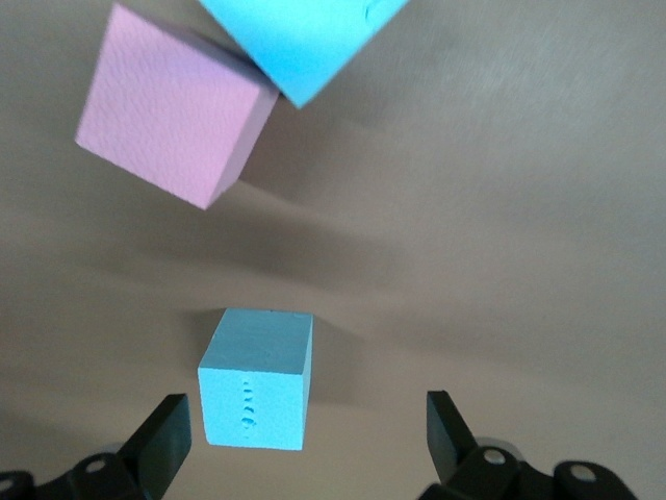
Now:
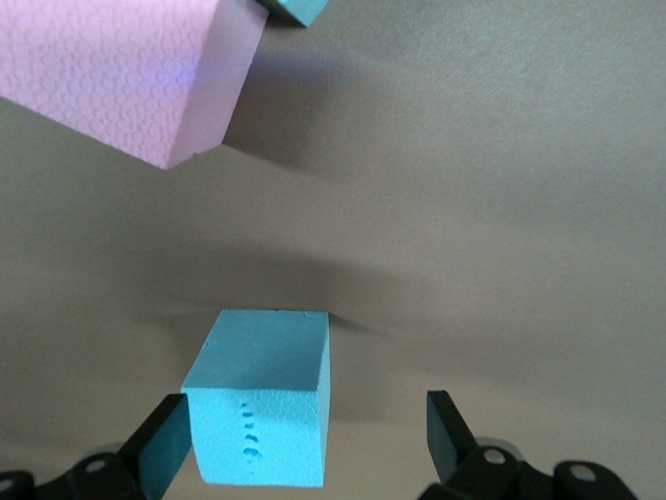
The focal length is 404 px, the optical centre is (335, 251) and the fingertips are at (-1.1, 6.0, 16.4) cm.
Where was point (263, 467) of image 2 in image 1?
[256, 433]
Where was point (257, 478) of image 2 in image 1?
[250, 442]
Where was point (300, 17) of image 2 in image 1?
[296, 104]
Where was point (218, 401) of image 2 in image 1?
[225, 379]
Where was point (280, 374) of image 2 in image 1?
[274, 360]
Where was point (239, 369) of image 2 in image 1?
[242, 355]
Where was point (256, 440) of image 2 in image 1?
[252, 411]
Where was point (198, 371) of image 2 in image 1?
[210, 355]
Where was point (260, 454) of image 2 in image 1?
[255, 423]
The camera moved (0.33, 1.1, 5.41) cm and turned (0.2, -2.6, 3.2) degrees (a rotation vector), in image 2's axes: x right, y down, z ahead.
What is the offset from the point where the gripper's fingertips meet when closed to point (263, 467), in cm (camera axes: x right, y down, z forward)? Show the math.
In image 1: (256, 433)
Lens distortion: small
Corrected for the turn = (256, 433) rotated by (-0.2, 2.6, -3.2) degrees = (285, 437)
Disparity in y = 437 − 467 = -30 px
Pixels from centre = 437 − 251 = 186 px
Depth = (focal length × move down − pixels from centre × move ahead) / disparity = (404 × 1.1 − 186 × 5.41) / (-30) = (444.4 − 1006.26) / (-30) = -561.86 / (-30) = 18.7 cm
Right of the camera = (x − centre x) × depth / focal length = (263 − 335) × 18.7 / 404 = -3.3 cm
Down from the camera = (y − centre y) × depth / focal length = (467 − 251) × 18.7 / 404 = 10.0 cm
Offset = (right, down, depth) − fingertips = (-3.3, 10.0, 18.7) − (-1.1, 6.0, 16.4) = (-2.2, 4.0, 2.3) cm
Is that point where the fingertips would close? no
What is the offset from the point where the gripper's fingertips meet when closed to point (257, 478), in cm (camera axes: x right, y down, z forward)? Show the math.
In image 1: (250, 442)
Lens distortion: small
Corrected for the turn = (250, 442) rotated by (-0.2, 2.6, -3.2) degrees = (280, 446)
Disparity in y = 446 − 478 = -32 px
Pixels from centre = 446 − 251 = 195 px
Depth = (focal length × move down − pixels from centre × move ahead) / disparity = (404 × 1.1 − 195 × 5.41) / (-32) = (444.4 − 1054.95) / (-32) = -610.55 / (-32) = 19.1 cm
Right of the camera = (x − centre x) × depth / focal length = (257 − 335) × 19.1 / 404 = -3.7 cm
Down from the camera = (y − centre y) × depth / focal length = (478 − 251) × 19.1 / 404 = 10.7 cm
Offset = (right, down, depth) − fingertips = (-3.7, 10.7, 19.1) − (-1.1, 6.0, 16.4) = (-2.6, 4.7, 2.7) cm
Is that point where the fingertips would close? no
